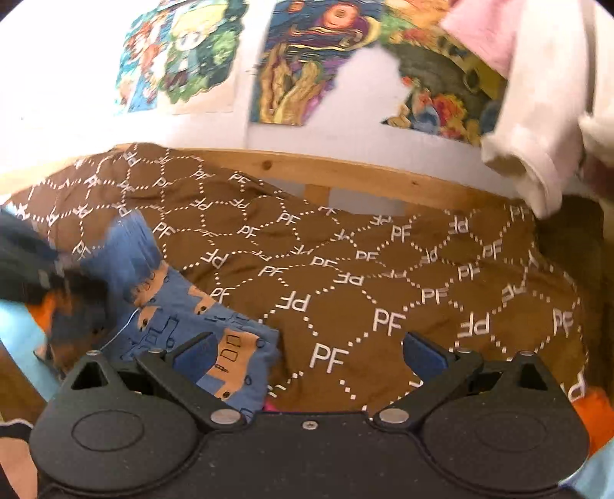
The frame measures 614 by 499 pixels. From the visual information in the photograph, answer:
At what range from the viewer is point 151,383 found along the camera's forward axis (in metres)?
0.07

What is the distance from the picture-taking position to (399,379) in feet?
0.78

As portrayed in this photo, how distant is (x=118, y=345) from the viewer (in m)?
0.26

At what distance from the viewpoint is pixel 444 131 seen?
1.618ft

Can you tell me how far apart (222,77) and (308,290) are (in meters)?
0.58

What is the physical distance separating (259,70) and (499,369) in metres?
0.69

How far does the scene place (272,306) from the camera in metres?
0.30

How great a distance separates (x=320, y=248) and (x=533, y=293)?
0.32 m

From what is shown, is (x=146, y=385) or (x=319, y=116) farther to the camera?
(x=319, y=116)

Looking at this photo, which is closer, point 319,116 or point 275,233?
point 275,233

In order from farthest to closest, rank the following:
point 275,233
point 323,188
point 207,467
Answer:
point 323,188 → point 275,233 → point 207,467

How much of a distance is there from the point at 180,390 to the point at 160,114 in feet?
2.73

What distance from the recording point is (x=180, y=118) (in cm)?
63.4

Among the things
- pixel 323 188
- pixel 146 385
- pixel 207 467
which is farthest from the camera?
pixel 323 188

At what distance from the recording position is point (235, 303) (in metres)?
0.32

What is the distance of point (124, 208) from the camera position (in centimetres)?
39.7

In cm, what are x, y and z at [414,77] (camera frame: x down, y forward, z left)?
(-38.1, 47.1, -21.0)

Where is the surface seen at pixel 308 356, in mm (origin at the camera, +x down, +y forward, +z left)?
(88, 266, 3)

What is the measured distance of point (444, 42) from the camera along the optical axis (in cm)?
41.7

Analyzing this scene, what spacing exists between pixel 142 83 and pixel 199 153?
0.40m

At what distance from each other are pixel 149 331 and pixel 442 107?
2.053 ft

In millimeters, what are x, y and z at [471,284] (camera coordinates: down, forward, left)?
(24, 304, -189)

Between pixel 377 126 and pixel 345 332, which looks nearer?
pixel 345 332
